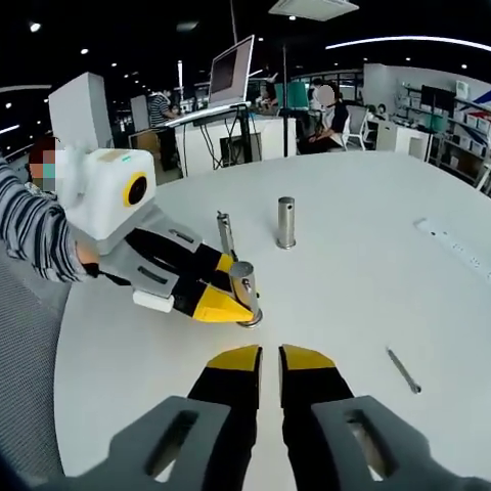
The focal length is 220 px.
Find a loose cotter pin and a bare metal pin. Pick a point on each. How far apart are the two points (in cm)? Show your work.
Loose cotter pin: pixel (403, 370), depth: about 13.5 cm
Bare metal pin: pixel (286, 220), depth: about 25.3 cm
Gap in the image plane: about 16.7 cm
Depth gap = 25.3 - 13.5 = 11.8 cm
Straight-line distance = sqrt(gap in the image plane^2 + depth gap^2) = sqrt(16.7^2 + 11.8^2) = 20.4 cm
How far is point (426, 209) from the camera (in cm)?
34.9
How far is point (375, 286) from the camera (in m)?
0.214
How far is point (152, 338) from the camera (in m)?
0.182
